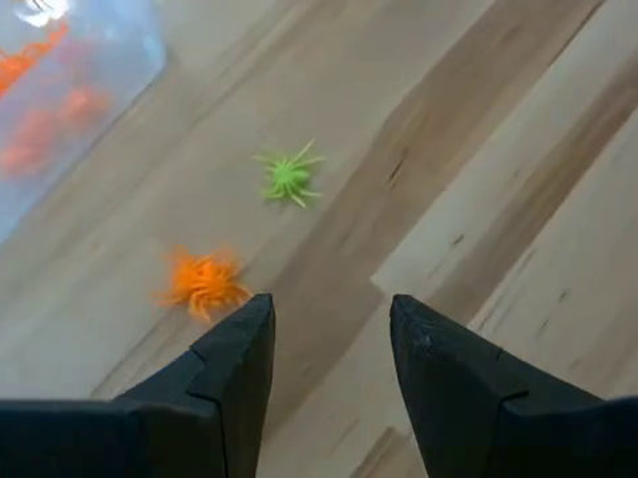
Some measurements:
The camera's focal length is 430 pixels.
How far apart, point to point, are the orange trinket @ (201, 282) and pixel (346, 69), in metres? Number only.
0.13
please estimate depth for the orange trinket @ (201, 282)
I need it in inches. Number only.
7
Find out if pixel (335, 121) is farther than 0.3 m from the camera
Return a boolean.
false
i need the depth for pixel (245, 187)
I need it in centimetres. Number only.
20
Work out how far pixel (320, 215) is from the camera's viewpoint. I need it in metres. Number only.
0.20
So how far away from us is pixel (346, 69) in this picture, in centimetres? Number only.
22
